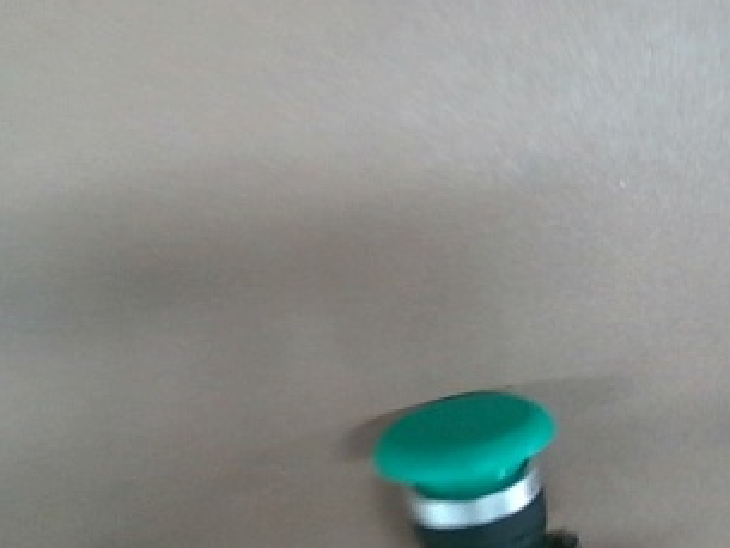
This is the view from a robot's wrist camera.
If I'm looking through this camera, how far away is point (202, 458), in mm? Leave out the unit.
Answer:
210
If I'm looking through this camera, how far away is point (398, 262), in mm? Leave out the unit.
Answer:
201
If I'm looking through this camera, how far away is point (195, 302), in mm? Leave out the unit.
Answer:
206
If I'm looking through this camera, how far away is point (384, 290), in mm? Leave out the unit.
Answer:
202
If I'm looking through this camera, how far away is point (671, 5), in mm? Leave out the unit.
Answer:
190
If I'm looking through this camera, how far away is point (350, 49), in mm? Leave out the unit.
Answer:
196
